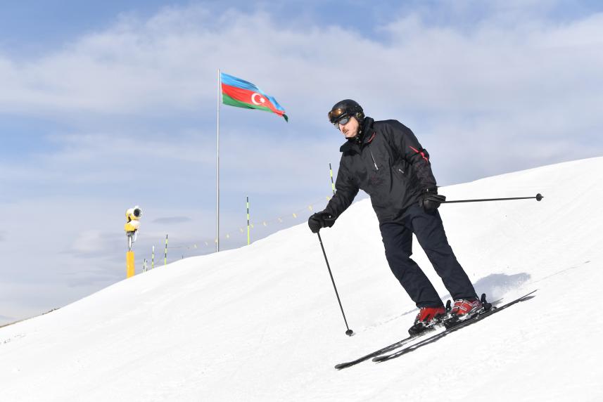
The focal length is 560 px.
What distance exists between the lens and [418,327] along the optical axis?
13.9ft

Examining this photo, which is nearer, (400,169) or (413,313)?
(400,169)

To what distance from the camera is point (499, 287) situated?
17.7 feet

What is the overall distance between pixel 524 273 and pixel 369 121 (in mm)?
2665

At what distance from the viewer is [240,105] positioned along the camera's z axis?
18.7m

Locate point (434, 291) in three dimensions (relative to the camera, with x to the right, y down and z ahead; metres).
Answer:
(1.08, 0.73, 4.54)

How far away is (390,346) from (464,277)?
0.85 metres

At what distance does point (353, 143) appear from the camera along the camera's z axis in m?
4.54

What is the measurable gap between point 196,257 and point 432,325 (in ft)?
31.2

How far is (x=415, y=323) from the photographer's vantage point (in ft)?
14.1

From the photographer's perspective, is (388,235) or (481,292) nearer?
(388,235)

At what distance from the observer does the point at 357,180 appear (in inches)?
184

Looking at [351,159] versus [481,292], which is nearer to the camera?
[351,159]

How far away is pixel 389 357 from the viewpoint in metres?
3.68

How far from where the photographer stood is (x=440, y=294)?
20.3 feet

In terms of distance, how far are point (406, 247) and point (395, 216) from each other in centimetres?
32

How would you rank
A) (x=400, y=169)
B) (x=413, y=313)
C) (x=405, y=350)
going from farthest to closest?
(x=413, y=313) → (x=400, y=169) → (x=405, y=350)

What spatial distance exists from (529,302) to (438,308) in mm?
750

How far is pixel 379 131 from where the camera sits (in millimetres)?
4445

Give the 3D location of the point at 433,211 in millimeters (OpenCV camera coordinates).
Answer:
(1016, 84, 4293)

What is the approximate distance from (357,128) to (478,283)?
2601 millimetres

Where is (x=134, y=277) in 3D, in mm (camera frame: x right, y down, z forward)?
(-3917, 1793, 13133)

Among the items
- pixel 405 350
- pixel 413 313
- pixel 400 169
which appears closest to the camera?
pixel 405 350
